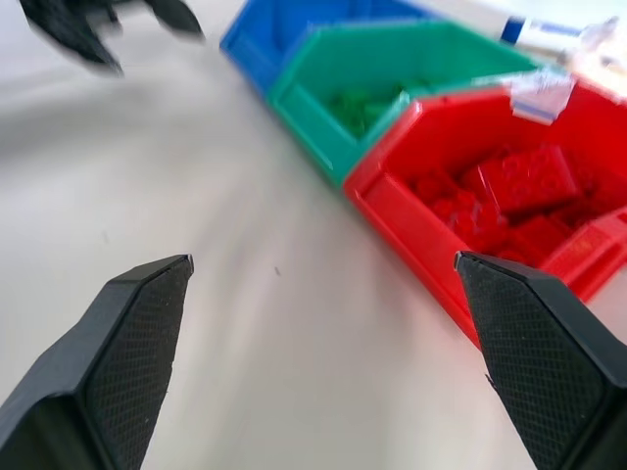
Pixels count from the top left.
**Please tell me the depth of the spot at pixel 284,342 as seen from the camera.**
190 millimeters

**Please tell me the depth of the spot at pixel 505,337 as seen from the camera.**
80 millimeters

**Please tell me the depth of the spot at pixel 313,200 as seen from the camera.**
268 millimeters

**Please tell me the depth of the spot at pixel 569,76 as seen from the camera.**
268 millimeters

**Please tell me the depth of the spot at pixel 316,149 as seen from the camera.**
265 millimeters

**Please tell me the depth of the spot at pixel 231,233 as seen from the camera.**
241 millimeters

